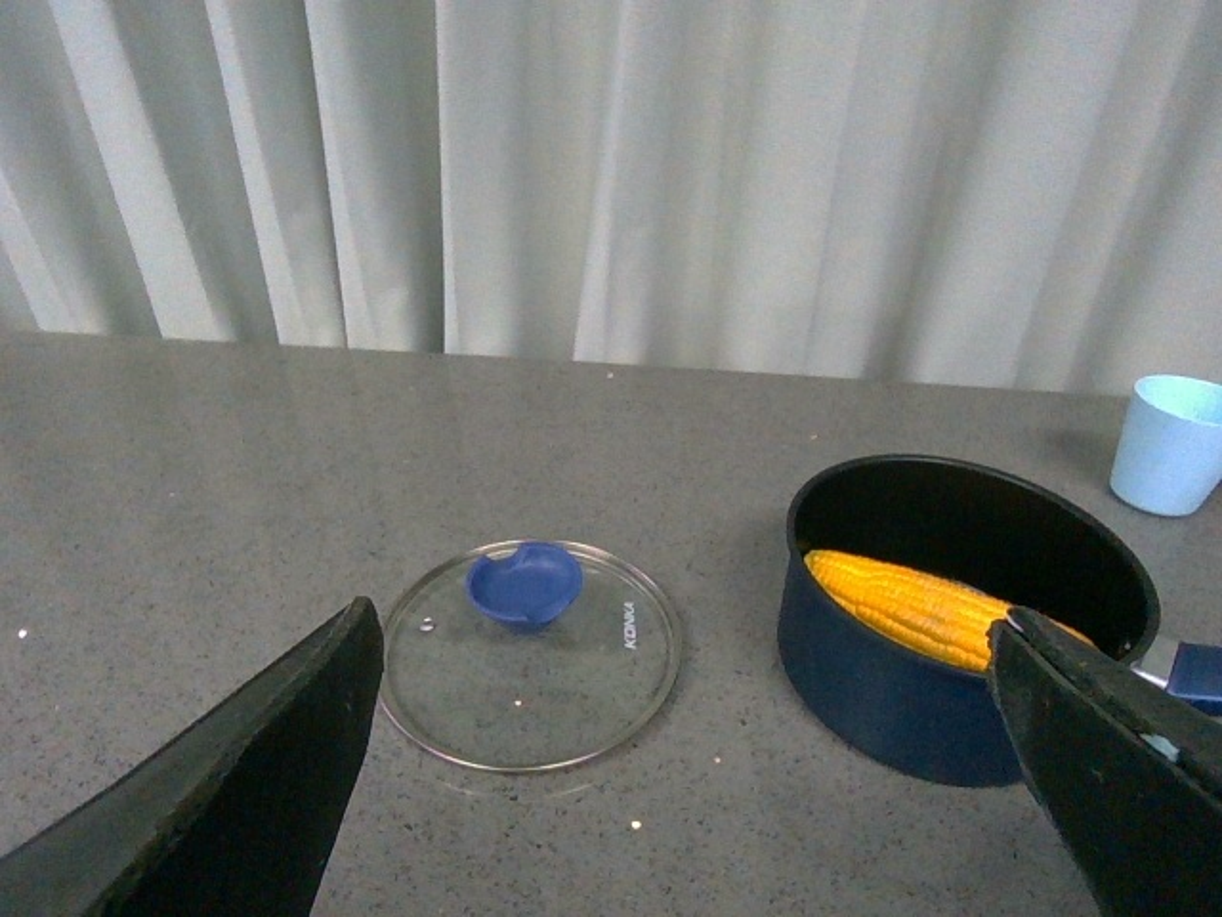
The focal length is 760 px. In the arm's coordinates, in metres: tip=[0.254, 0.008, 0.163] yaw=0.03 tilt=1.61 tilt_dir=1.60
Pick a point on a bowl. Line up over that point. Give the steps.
Bowl: at (969, 524)
Where the gripper would land: below the image
Gap right in the image ≈ 0.205 m
Gap up in the image ≈ 0.295 m
Image right, in the arm's axes = (cos(yaw), sin(yaw)) = (cos(0.03), sin(0.03)) = (1.000, 0.030)
Image up, in the arm's axes = (-sin(yaw), cos(yaw)) = (-0.030, 1.000)
Move = gap right * image right + gap up * image up = 0.205 * (1.000, 0.030) + 0.295 * (-0.030, 1.000) = (0.196, 0.301) m
New position = tip + move = (0.254, 0.008) + (0.196, 0.301) = (0.450, 0.309) m
Length of the move = sqrt(0.196^2 + 0.301^2) = 0.359 m
Lined up before the move (within 0.02 m)? 0.359 >= 0.02, so no
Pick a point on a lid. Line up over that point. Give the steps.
Lid: at (493, 696)
Where the gripper would land: below the image
Gap right in the image ≈ -0.063 m
Gap up in the image ≈ 0.212 m
Image right, in the arm's axes = (cos(yaw), sin(yaw)) = (cos(0.03), sin(0.03)) = (1.000, 0.030)
Image up, in the arm's axes = (-sin(yaw), cos(yaw)) = (-0.030, 1.000)
Move = gap right * image right + gap up * image up = -0.063 * (1.000, 0.030) + 0.212 * (-0.030, 1.000) = (-0.069, 0.210) m
New position = tip + move = (0.254, 0.008) + (-0.069, 0.210) = (0.185, 0.218) m
Length of the move = sqrt((-0.069)^2 + 0.210^2) = 0.221 m
Lined up before the move (within 0.02 m)? 0.221 >= 0.02, so no
